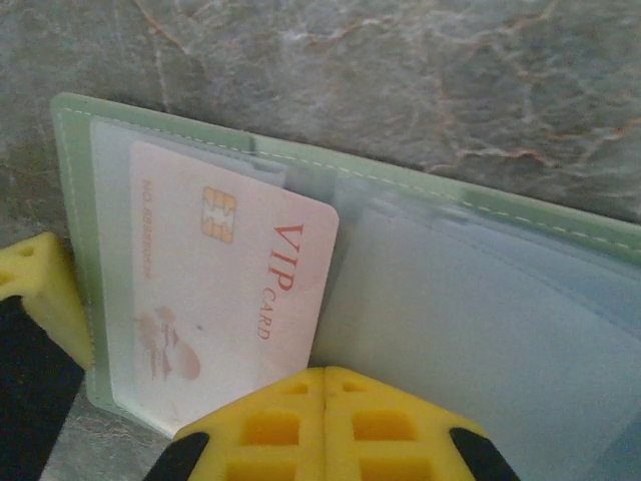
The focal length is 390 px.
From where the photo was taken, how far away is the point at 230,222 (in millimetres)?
94

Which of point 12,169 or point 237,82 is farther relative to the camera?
point 12,169

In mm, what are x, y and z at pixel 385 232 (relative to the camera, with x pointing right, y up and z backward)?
(13, 1, -81)

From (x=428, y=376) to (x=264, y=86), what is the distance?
0.073m

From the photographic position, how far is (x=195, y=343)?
112mm

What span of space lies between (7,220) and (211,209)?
95 mm

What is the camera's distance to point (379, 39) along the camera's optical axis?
0.070m

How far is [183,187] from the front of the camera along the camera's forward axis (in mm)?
96

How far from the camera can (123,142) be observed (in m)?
0.100

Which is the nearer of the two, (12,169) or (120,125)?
(120,125)

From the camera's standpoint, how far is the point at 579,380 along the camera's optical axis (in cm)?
7.5

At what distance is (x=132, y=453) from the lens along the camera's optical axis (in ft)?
0.502

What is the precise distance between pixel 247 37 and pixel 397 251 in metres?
0.054

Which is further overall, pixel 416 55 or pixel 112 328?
pixel 112 328

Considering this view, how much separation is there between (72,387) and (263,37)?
0.106 metres

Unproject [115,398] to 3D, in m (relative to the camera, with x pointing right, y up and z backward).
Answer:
(-0.074, -0.057, -0.137)

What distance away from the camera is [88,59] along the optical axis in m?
0.099

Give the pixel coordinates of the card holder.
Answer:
(351, 175)
